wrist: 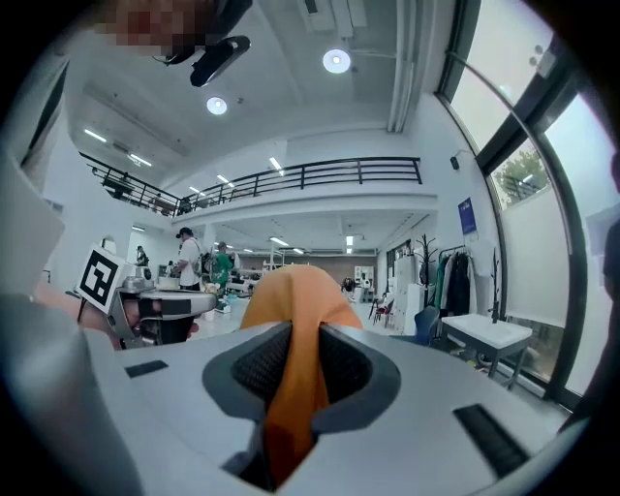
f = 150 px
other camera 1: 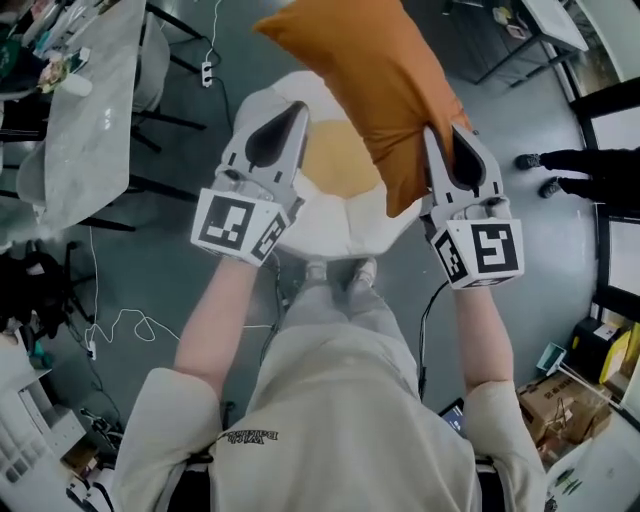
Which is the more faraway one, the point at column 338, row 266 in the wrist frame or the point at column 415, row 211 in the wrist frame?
the point at column 338, row 266 in the wrist frame
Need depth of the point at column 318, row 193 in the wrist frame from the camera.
about 2.69 meters
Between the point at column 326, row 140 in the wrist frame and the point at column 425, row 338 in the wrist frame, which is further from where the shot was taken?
the point at column 326, row 140 in the wrist frame
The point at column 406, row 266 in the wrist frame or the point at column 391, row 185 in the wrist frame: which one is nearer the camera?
the point at column 391, row 185 in the wrist frame
